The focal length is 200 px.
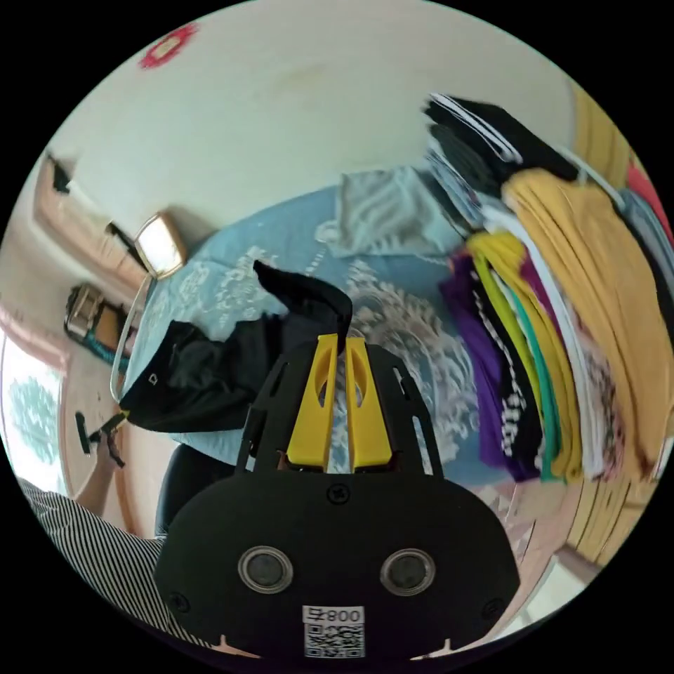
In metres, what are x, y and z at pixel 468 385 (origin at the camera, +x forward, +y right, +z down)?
(0.312, 0.233, 0.075)

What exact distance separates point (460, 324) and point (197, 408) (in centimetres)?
65.5

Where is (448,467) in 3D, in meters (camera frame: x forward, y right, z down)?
(0.270, 0.186, 0.211)

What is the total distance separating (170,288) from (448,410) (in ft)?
4.433

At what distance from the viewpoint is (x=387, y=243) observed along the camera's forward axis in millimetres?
442

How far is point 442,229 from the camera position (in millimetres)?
400

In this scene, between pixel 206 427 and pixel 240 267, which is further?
pixel 240 267

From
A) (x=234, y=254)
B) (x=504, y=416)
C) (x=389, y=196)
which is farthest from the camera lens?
(x=234, y=254)

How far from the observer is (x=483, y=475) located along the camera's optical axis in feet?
0.814

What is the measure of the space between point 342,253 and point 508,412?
484 millimetres

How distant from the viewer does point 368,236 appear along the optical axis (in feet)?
1.483

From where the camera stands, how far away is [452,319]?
360 mm

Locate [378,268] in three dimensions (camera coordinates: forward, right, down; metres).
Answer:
(0.459, 0.093, -0.185)

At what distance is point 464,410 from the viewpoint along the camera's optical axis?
0.297 metres

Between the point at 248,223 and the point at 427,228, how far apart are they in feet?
2.539

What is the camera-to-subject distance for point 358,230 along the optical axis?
0.474 m

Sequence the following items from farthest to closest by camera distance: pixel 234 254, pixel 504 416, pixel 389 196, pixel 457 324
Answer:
1. pixel 234 254
2. pixel 389 196
3. pixel 457 324
4. pixel 504 416

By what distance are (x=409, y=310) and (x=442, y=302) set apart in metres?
0.075

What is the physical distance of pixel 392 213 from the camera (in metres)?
0.460

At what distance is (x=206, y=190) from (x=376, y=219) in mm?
864

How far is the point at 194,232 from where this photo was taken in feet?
2.777

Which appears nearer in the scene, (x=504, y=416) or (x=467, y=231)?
(x=504, y=416)

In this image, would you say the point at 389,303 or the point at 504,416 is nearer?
the point at 504,416
